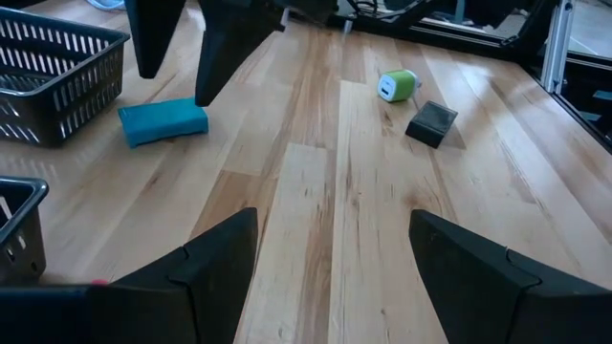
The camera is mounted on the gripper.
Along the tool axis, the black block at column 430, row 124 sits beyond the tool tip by 20.6cm.
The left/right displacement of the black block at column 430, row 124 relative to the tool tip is 11.0cm right.
